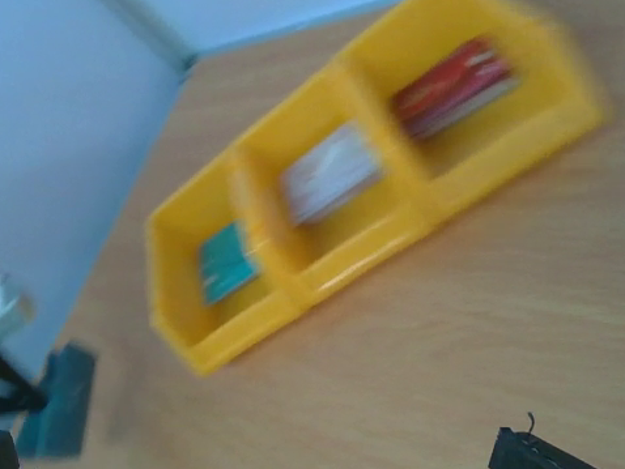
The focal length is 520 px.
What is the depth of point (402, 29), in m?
0.423
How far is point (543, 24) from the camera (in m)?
0.320
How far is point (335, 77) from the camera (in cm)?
43.0
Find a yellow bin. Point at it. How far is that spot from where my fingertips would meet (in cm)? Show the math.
Where the fingertips would meet: at (253, 459), depth ≈ 9.5 cm
Yellow bin: at (391, 216), depth ≈ 37.7 cm
Forward = object depth - fingertip depth = 37.7 - 9.5 = 28.2 cm
Right of the fingertips ≈ 10.3 cm
Down from the fingertips ≈ -7.8 cm
Straight-line distance = √(forward² + right² + down²) = √(28.2² + 10.3² + (-7.8)²) = 31.0 cm
